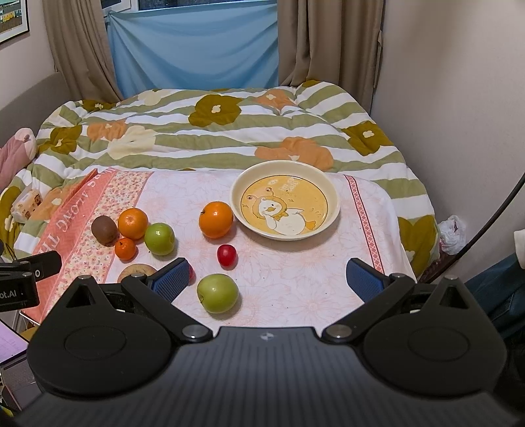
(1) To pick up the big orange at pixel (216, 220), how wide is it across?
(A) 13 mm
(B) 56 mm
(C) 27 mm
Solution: B
